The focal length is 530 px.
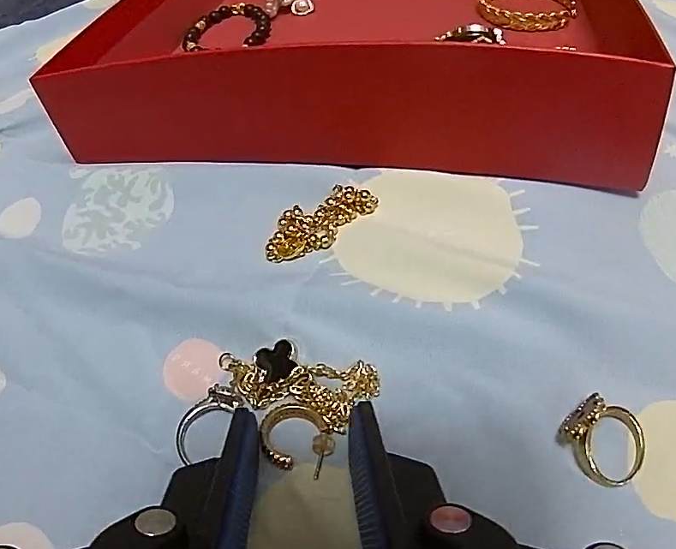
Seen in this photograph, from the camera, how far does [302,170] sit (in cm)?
18.9

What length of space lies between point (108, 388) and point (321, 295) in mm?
69

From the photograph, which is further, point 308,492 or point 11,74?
point 11,74

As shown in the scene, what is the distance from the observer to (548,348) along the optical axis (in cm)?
13.3

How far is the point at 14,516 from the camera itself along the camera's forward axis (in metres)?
0.116

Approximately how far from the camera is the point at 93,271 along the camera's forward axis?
17.2 cm

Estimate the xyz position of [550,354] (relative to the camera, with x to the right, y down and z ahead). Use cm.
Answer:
(5.7, 2.1, 13.2)

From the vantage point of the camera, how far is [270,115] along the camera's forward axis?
0.175 m

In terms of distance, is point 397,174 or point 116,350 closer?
point 116,350

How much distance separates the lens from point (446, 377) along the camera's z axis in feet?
0.433

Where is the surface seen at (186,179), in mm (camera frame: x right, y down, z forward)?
(-58, -37, 195)

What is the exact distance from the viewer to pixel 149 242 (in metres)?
0.178

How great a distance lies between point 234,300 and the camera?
157 millimetres

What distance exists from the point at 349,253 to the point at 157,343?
0.065m

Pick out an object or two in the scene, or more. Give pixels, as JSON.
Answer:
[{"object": "gold hoop earring", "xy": [292, 436]}]

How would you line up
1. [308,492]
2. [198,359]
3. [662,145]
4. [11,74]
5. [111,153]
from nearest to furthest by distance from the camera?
[308,492]
[198,359]
[662,145]
[111,153]
[11,74]

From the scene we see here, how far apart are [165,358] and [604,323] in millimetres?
126

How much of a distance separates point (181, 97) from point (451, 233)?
106 millimetres
